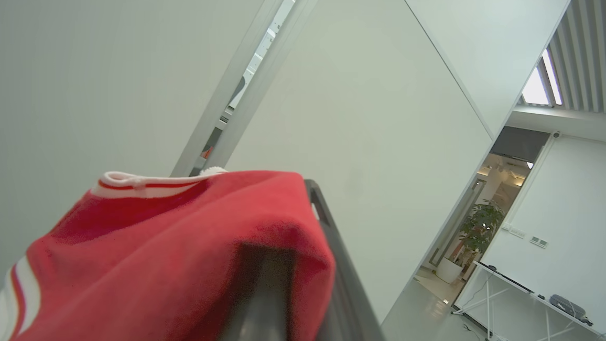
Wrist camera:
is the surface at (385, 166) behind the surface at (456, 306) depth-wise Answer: Nope
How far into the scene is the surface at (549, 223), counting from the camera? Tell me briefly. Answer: From where the picture was taken, the surface at (549, 223) is about 2.80 metres away.
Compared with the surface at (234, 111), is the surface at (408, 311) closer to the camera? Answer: Nope
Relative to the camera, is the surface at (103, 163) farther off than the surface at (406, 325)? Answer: Nope
